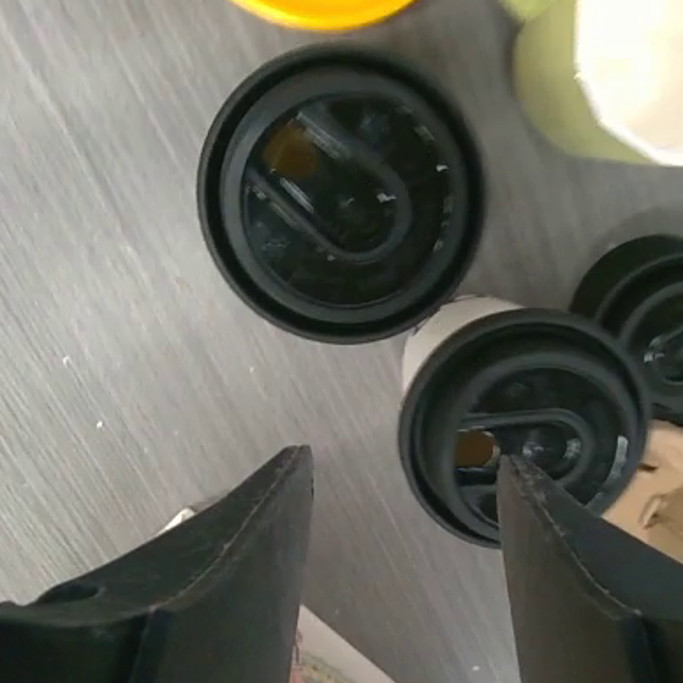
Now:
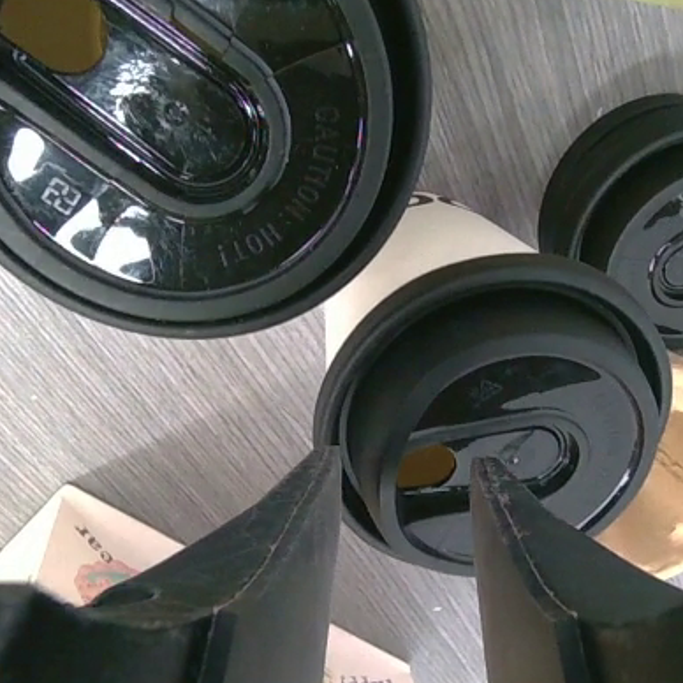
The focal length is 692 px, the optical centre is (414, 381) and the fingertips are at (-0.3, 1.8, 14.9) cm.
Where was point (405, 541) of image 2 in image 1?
[462, 504]
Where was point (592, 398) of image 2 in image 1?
[588, 403]
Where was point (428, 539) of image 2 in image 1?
[471, 506]
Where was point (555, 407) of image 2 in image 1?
[564, 406]
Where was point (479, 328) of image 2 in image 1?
[514, 347]
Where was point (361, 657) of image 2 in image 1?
out of view
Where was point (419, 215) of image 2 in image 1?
[477, 301]
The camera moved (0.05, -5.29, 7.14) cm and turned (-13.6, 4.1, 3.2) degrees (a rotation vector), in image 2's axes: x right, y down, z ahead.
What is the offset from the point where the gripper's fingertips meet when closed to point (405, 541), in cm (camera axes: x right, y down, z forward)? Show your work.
In image 1: (462, 504)
Lens distortion: small
With the camera's turn undone = (462, 504) rotated by (13.6, -4.1, -3.2) degrees = (414, 337)
Disparity in y = 337 - 541 = -204 px
Pixels from centre = 337 - 381 = -44 px
Depth = (focal length · move down - pixels from centre · move ahead) / disparity = (692 · (-5.29) - (-44) · 7.14) / (-204) = (-3660.68 - (-314.16)) / (-204) = -3346.52 / (-204) = 16.4 cm
Right of the camera = (x - centre x) · depth / focal length = (405 - 414) · 16.4 / 692 = -0.2 cm
Down from the camera = (y - centre y) · depth / focal length = (541 - 381) · 16.4 / 692 = 3.8 cm
From the fingertips = (right, down, depth) - fingertips = (-0.2, 3.8, 16.4) - (-0.3, 1.8, 14.9) = (0.1, 2.0, 1.5) cm
Between the fingers? no
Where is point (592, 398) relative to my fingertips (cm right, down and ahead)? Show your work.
In image 1: (588, 403)
Lens distortion: small
With the camera's turn undone = (588, 403) rotated by (13.6, -4.1, -3.2) degrees = (536, 229)
Disparity in y = 229 - 398 = -169 px
Pixels from centre = 229 - 381 = -152 px
Depth = (focal length · move down - pixels from centre · move ahead) / disparity = (692 · (-5.29) - (-152) · 7.14) / (-169) = (-3660.68 - (-1085.28)) / (-169) = -2575.4 / (-169) = 15.2 cm
Right of the camera = (x - centre x) · depth / focal length = (592 - 414) · 15.2 / 692 = 3.9 cm
Down from the camera = (y - centre y) · depth / focal length = (398 - 381) · 15.2 / 692 = 0.4 cm
From the fingertips = (right, down, depth) - fingertips = (3.9, 0.4, 15.2) - (-0.3, 1.8, 14.9) = (4.2, -1.4, 0.3) cm
Between the fingers? maybe
